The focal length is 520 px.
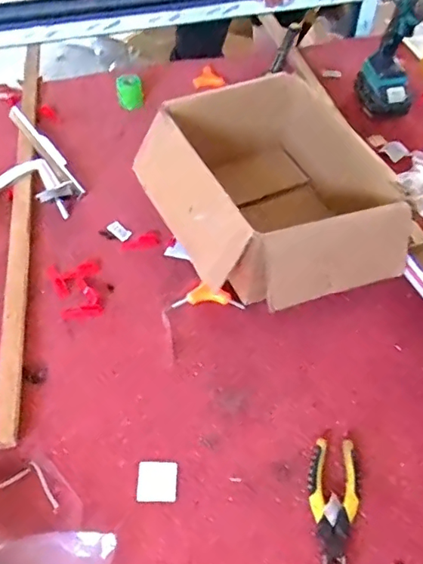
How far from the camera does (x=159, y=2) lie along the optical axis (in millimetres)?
1336

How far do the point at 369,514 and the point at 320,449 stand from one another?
89 millimetres

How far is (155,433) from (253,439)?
0.122 meters

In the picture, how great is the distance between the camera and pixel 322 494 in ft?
1.959

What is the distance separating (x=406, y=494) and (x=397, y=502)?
16 millimetres

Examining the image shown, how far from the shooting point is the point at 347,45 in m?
1.103

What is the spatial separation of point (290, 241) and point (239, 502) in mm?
316

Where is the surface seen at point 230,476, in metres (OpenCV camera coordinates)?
(0.022, 0.232, 0.622)

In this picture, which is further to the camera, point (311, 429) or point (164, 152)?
point (164, 152)

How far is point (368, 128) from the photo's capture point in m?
1.065

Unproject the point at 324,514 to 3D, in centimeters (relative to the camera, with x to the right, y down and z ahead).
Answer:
(12.6, 26.0, 57.8)

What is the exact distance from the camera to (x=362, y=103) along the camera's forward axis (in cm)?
105.2

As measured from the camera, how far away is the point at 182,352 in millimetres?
716

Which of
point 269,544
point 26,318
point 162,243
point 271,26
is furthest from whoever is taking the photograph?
point 271,26

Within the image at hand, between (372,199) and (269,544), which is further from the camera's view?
(372,199)

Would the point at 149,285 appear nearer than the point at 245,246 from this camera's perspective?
No

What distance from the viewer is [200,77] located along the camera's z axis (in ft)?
3.529

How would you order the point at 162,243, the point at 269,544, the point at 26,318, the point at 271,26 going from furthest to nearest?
the point at 271,26, the point at 162,243, the point at 26,318, the point at 269,544

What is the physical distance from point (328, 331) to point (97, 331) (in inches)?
12.75

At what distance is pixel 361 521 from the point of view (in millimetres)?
593

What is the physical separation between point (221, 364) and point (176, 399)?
0.077m

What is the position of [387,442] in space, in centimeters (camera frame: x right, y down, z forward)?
(22.8, 20.7, 66.7)

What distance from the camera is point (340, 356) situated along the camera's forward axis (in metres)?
0.716
